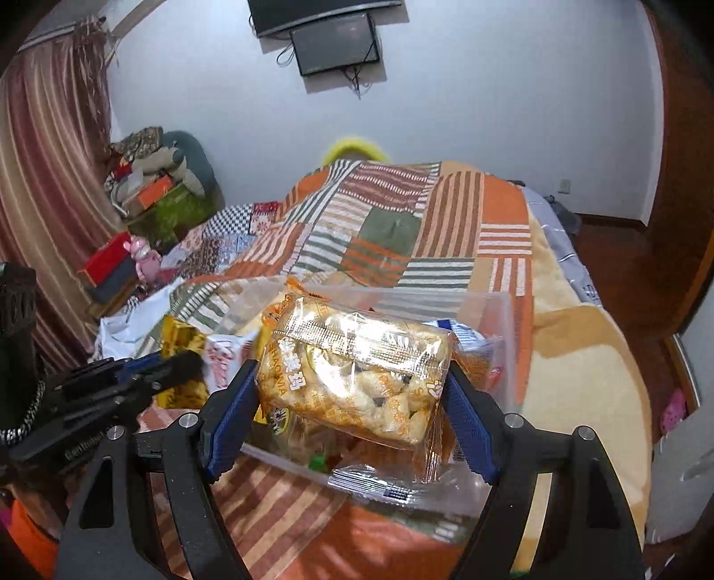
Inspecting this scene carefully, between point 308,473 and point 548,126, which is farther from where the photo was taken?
point 548,126

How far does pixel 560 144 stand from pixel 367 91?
109.9 centimetres

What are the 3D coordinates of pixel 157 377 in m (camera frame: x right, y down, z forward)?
(-0.111, 0.047, 0.127)

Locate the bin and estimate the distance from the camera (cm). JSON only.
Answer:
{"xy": [504, 321], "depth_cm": 17.7}

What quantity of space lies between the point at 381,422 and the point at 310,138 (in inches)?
60.60

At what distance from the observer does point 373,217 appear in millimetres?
537

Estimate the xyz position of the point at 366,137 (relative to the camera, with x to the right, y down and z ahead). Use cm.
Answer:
(9.3, -83.4, 127.1)

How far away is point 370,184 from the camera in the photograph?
588 mm

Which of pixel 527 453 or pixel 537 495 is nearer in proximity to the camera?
pixel 527 453

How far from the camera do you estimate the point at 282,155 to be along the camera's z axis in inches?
54.99

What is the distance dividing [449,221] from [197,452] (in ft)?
1.82

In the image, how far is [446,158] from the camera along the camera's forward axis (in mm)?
1275

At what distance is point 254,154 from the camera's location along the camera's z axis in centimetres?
140.3

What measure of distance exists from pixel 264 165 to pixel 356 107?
2.075 ft

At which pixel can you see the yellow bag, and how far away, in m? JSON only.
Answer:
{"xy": [178, 338], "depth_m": 0.161}

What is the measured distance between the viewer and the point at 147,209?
1178 mm

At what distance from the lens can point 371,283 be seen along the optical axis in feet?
1.52

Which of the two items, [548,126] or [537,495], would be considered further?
[548,126]

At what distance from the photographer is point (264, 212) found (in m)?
0.96
